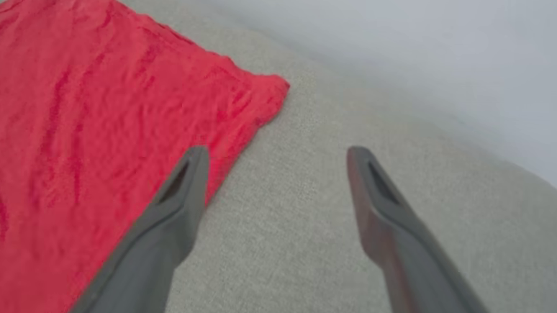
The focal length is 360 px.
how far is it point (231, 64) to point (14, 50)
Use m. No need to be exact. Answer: ~0.22 metres
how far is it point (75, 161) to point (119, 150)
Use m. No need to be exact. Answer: ~0.04 metres
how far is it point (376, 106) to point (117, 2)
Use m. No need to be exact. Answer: ~0.33 metres
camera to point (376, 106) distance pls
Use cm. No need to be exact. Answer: ~41 centimetres
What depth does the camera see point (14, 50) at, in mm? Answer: ~338 millimetres
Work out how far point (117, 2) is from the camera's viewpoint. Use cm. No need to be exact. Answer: ~41 centimetres
